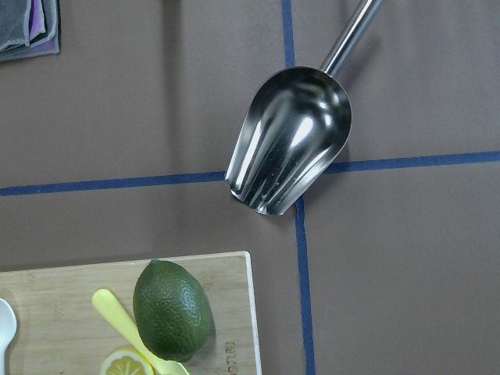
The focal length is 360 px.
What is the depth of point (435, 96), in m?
0.37
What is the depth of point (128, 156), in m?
0.40
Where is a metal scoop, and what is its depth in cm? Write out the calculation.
Position in the image: (295, 128)
Opposite edges: (262, 85), (350, 117)
Span in pixels = √((350 - 262)² + (117 - 85)²) = 94 px
True span ≈ 8.8 cm
Distance = focal length × true span / span in pixels = 360 × 8.8 / 94 = 33.7 cm
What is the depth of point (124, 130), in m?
0.40
